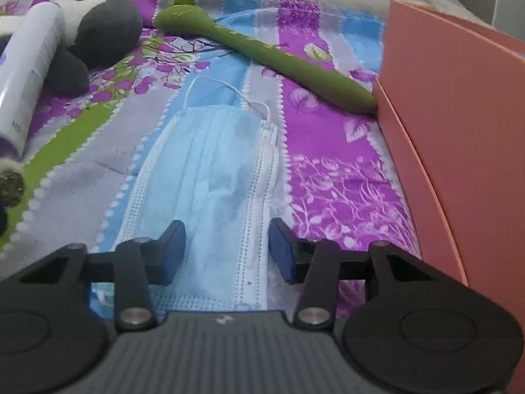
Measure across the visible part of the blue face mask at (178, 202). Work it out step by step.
Actual size ≈ 9.0 cm
Edges: (129, 198), (269, 210)
Size in pixels = sqrt((269 - 129)^2 + (210 - 198)^2) = 141 px
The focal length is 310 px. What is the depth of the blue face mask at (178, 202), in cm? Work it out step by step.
Distance from the camera = focal length * actual size / size in pixels = 310 * 9.0 / 141 = 19.8 cm
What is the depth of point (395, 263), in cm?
8.5
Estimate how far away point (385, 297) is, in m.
0.062
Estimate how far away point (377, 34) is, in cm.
50.4
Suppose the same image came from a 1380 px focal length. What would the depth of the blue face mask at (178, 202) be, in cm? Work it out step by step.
Distance from the camera = focal length * actual size / size in pixels = 1380 * 9.0 / 141 = 88.1 cm
